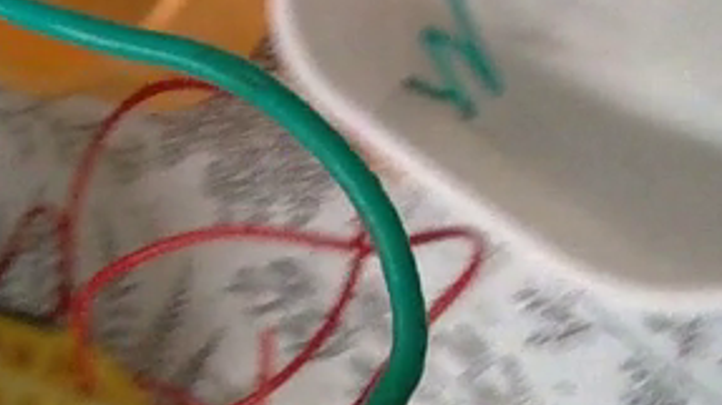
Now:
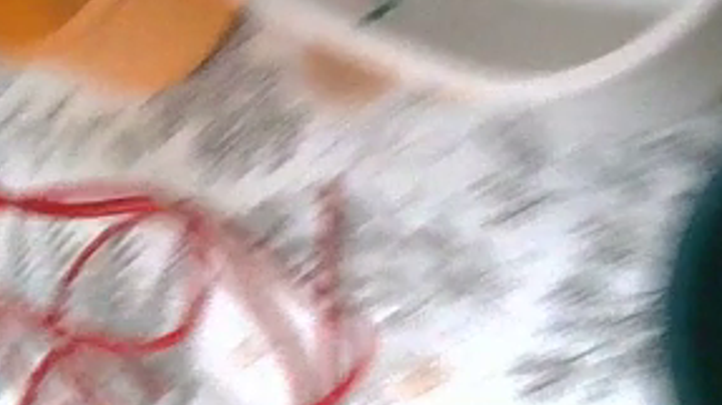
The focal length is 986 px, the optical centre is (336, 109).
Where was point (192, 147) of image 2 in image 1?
[202, 179]
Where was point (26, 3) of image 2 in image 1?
out of view
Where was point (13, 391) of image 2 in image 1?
out of view
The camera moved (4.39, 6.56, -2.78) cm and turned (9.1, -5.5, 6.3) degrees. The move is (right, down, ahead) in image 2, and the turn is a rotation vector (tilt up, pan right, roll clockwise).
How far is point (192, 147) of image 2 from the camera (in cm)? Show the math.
Same point in image 1: (202, 179)
Lens distortion: small
Corrected for the turn = (202, 179) rotated by (-9.1, 5.5, -6.3) degrees = (313, 348)
Parallax in y = 348 − 147 = 201 px
Pixels from centre = 348 − 109 = 239 px
Depth = (focal length × move down − pixels from centre × move ahead) ÷ parallax = (986 × 6.56 − 239 × (-2.78)) ÷ 201 = (6468.16 − (-664.42)) ÷ 201 = 7132.58 ÷ 201 = 35.5 cm
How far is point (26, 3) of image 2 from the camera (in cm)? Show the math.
Same point in image 1: out of view, so can't triangulate
Depth by eye ≈ 42.8 cm
